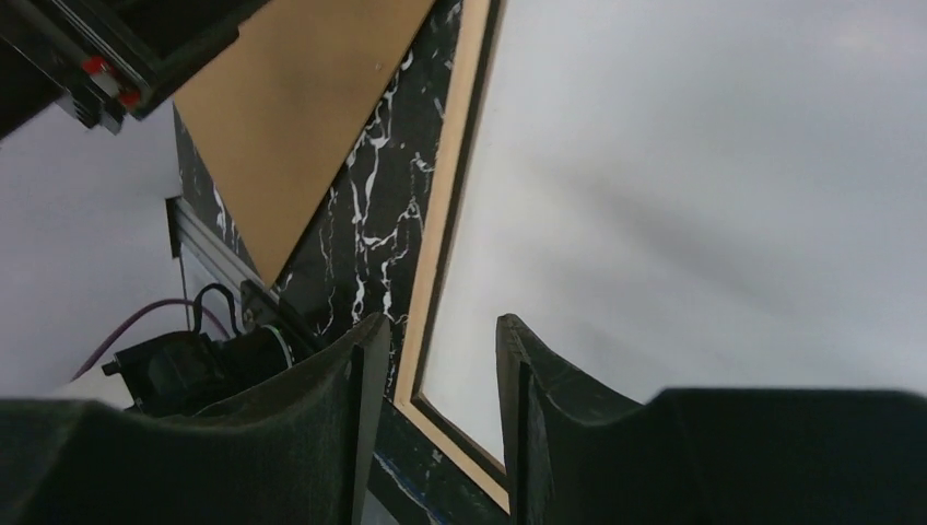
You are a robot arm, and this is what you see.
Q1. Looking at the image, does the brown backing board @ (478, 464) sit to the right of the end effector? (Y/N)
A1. Y.

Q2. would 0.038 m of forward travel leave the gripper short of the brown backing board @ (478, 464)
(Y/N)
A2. N.

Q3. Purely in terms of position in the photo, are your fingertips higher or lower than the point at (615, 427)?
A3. Higher.

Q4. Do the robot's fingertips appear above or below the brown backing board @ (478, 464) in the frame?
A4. Above.

